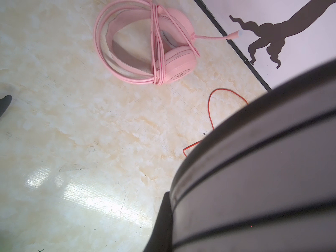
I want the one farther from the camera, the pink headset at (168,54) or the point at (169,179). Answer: the point at (169,179)
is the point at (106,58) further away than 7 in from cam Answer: yep
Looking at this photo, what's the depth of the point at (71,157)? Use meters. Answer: approximately 0.317 m
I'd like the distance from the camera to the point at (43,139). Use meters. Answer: approximately 0.298 m
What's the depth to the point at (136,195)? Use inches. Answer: approximately 14.7 in
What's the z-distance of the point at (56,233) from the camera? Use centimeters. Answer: approximately 31.6 cm
